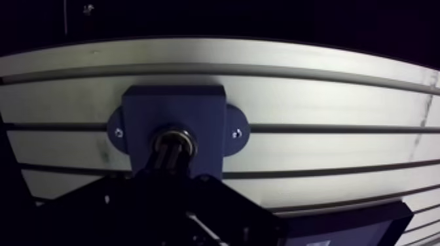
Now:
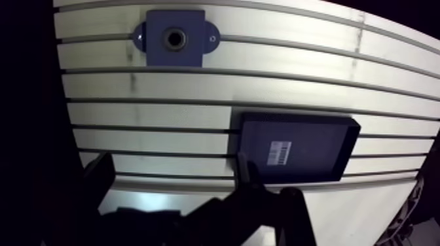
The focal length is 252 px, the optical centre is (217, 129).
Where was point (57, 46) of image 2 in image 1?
[8, 133]
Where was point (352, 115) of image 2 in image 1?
[403, 197]
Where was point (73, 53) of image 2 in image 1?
[30, 145]
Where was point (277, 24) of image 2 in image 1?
[332, 102]
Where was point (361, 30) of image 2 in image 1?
[431, 96]
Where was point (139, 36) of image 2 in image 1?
[117, 131]
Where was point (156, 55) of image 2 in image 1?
[145, 165]
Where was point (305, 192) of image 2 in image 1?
out of view
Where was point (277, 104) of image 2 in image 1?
[318, 202]
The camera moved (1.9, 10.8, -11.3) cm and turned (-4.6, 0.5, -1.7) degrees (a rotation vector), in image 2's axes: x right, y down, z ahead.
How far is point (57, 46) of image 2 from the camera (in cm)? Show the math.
Same point in image 1: (8, 133)
Lens distortion: too large to triangulate
Estimated depth ~ 31.3 cm
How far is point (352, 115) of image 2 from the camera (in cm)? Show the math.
Same point in image 1: (403, 197)
Lens distortion: too large to triangulate
Estimated depth ~ 40.3 cm
